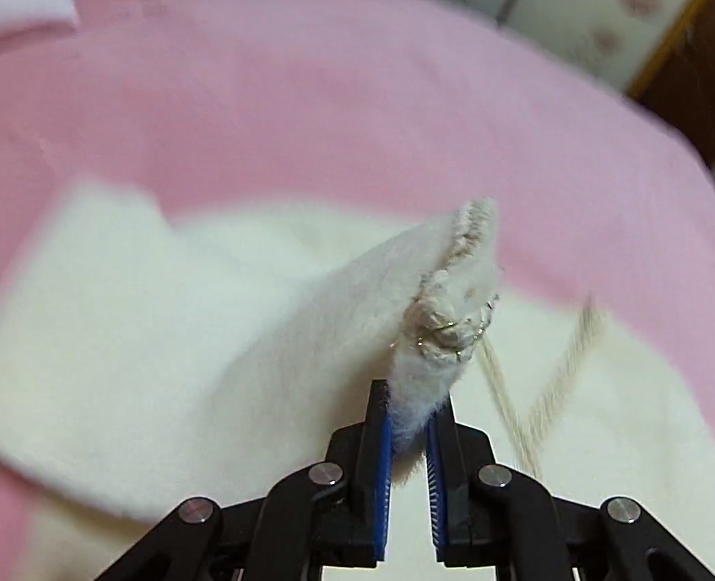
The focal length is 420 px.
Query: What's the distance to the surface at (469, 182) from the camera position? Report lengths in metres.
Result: about 0.595 metres
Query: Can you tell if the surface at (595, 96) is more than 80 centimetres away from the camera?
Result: yes
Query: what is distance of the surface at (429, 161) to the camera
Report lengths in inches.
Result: about 23.6 inches
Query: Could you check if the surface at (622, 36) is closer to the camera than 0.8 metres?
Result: no
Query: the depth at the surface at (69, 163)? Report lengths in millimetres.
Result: about 411 millimetres
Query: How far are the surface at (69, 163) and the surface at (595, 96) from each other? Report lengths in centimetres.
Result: about 146.5 centimetres
